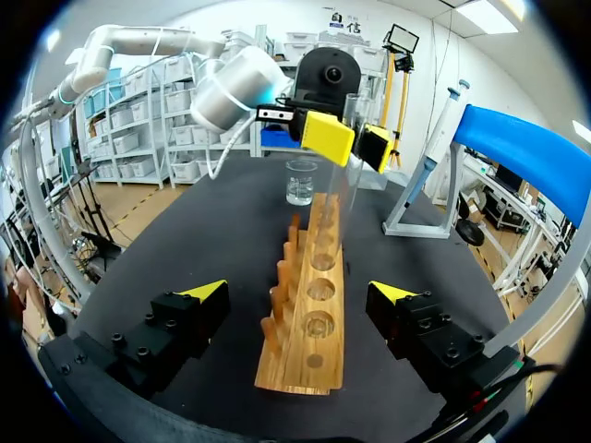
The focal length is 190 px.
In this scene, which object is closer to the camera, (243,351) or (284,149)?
(243,351)

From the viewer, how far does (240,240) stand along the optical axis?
1.020 ft

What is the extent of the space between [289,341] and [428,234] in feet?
1.170

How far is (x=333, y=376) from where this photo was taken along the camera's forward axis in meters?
0.083

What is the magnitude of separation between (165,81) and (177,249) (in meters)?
2.349

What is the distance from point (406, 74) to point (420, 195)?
5.471 feet

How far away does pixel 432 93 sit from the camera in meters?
1.644

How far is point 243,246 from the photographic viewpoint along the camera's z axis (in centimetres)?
29.8

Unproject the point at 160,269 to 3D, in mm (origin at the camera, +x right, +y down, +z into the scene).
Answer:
(-215, 83, 237)

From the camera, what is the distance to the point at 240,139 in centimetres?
179.3

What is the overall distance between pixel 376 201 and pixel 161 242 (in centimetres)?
47.6

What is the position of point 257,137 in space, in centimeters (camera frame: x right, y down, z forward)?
(-40.5, -75.5, 174.4)

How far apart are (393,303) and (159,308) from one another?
10.4 centimetres

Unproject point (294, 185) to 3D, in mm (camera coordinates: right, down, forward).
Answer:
(-11, -60, 394)

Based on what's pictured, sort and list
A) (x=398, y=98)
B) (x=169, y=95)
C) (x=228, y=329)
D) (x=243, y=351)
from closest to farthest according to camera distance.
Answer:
(x=243, y=351) → (x=228, y=329) → (x=169, y=95) → (x=398, y=98)

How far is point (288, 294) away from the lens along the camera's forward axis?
212mm

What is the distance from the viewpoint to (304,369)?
0.287 ft

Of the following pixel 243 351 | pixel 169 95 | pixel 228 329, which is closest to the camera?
pixel 243 351

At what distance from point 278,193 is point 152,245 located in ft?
0.990

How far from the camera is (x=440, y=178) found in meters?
2.128

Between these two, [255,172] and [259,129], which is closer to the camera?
[255,172]

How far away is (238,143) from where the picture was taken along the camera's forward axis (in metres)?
1.800
